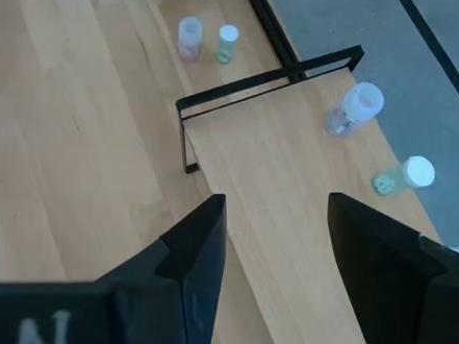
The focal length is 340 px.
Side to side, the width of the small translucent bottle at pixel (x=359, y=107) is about 30 mm.
